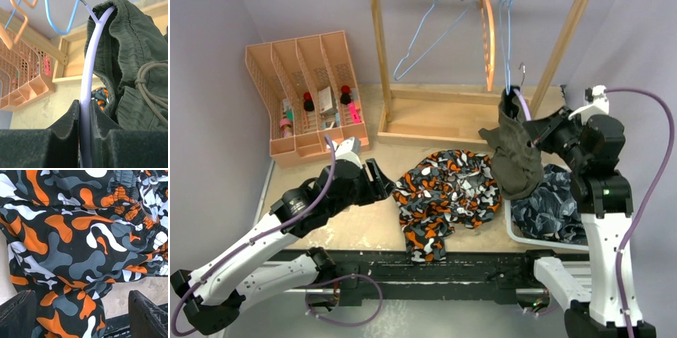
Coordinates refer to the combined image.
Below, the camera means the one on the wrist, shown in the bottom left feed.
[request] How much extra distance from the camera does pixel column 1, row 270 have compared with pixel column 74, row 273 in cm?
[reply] 5.7 cm.
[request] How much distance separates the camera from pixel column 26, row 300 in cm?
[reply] 12.7 cm.
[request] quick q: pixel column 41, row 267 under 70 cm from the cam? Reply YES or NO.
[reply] YES.
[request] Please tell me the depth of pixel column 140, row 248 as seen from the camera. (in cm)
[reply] 32.7 cm.
